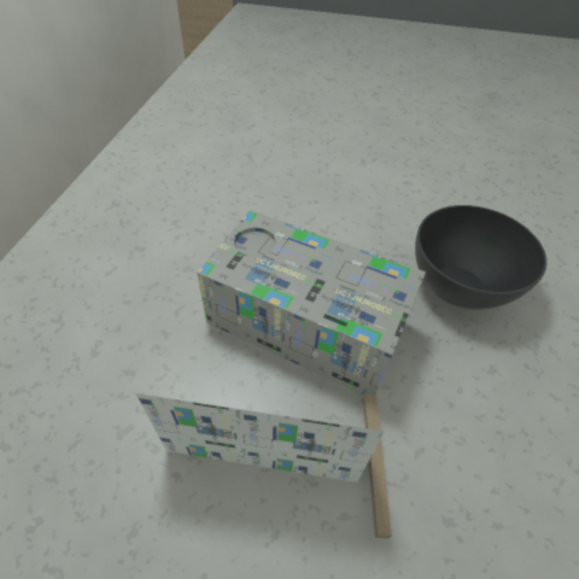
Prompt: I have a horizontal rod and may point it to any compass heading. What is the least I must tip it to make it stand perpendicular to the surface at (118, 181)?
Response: 90°

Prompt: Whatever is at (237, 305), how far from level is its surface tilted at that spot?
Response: 90°

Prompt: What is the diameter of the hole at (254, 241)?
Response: 3.8 centimeters

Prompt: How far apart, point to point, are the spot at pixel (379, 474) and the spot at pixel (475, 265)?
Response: 25.9 centimeters

